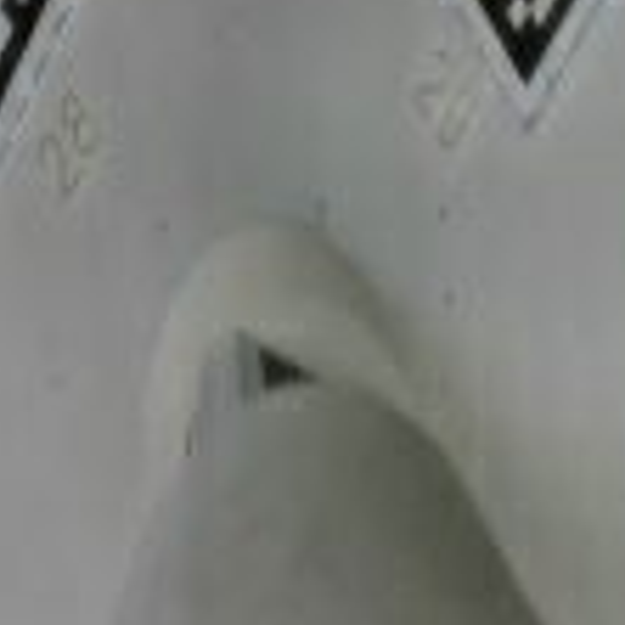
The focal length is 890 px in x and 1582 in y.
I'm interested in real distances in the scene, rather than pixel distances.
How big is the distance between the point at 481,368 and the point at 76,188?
0.227ft

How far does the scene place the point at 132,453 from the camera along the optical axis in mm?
145

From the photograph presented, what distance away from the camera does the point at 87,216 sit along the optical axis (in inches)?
5.45

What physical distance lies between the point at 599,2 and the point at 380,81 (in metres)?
0.036

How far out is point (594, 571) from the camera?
0.527 ft

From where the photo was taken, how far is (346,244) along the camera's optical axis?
0.145m

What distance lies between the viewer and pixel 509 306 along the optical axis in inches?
5.96

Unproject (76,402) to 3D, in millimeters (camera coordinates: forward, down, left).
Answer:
(142, 8, 38)

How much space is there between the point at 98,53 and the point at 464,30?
0.057 meters

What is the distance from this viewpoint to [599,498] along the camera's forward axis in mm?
159

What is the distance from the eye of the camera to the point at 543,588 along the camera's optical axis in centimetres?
16.0

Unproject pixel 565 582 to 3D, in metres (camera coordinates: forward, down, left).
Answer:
(0.160, 0.027, -0.045)

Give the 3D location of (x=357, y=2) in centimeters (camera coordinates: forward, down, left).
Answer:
(14.0, -2.7, -0.7)

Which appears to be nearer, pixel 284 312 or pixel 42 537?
pixel 284 312

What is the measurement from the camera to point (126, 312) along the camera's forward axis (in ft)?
0.465

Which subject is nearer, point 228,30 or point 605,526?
point 228,30

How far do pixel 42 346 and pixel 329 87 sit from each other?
0.168 ft

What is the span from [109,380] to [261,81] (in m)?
0.037

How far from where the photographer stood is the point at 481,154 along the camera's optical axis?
0.147 meters

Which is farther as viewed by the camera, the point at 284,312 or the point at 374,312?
the point at 374,312

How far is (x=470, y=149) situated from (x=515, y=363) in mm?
23
